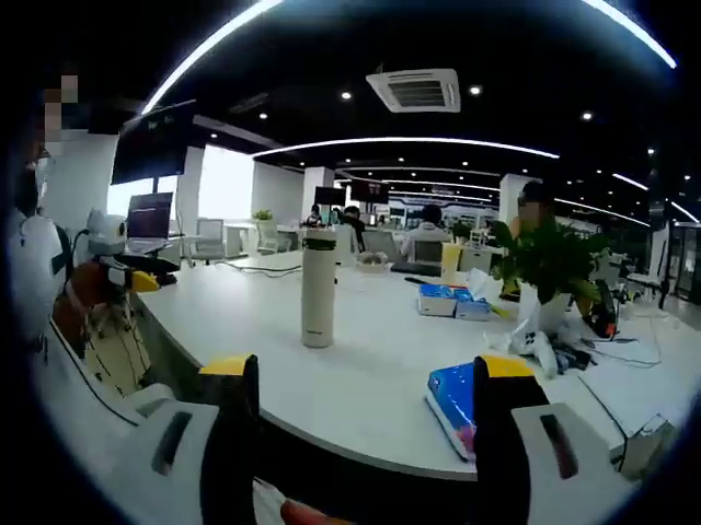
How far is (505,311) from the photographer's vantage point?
2.117ft

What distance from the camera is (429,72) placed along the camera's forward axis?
5.669 ft

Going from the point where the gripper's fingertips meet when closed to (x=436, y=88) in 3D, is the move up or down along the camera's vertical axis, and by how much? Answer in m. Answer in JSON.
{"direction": "up", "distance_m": 1.897}

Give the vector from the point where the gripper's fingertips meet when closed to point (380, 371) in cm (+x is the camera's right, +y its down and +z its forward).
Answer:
(1.9, 14.8, 23.6)

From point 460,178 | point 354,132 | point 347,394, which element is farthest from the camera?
point 460,178

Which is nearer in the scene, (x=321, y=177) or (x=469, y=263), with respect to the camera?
(x=469, y=263)

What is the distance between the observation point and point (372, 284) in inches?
35.17

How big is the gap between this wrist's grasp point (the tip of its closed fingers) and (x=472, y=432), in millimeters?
179

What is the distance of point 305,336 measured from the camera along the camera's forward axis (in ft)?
1.385

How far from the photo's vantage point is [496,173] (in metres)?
5.113

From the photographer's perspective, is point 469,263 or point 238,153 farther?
point 238,153

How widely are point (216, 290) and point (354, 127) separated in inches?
172.91

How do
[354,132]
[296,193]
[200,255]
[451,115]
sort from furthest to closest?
1. [296,193]
2. [354,132]
3. [451,115]
4. [200,255]

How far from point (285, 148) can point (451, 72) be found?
14.636ft

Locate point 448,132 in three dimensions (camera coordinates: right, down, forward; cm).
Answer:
(157.0, -223.6, 363.3)

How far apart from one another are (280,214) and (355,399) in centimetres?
632.7

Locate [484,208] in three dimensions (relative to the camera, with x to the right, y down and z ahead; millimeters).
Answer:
(3159, -1194, 5354)

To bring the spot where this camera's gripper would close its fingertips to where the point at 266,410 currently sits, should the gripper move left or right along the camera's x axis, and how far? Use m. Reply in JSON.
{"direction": "left", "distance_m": 0.141}

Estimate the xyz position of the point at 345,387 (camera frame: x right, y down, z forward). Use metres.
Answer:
(-0.027, 0.208, 0.315)

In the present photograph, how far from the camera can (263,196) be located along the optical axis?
18.575ft

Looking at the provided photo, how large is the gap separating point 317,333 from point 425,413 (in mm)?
246

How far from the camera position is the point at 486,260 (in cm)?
268.5

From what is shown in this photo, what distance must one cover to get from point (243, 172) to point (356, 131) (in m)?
3.174

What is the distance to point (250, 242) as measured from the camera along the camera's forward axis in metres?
4.332

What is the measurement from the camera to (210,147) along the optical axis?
4.127 meters

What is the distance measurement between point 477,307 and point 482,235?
279.1cm

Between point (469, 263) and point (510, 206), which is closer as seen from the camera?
point (469, 263)
